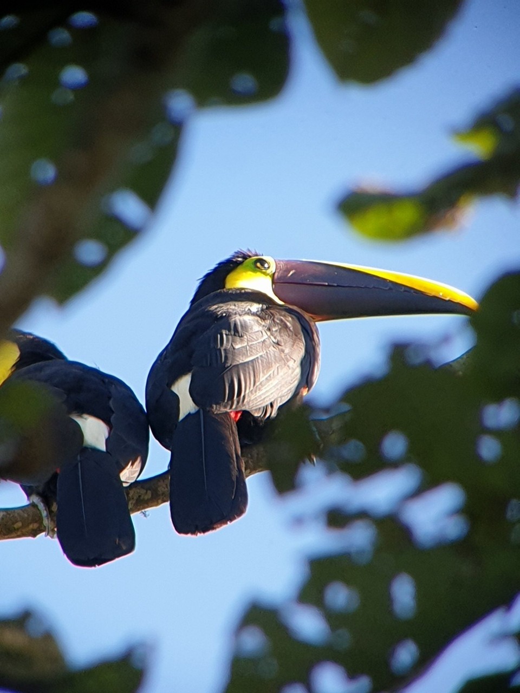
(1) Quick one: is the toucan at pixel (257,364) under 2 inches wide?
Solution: no
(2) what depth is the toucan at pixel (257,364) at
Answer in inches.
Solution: The toucan at pixel (257,364) has a depth from the camera of 42.8 inches.
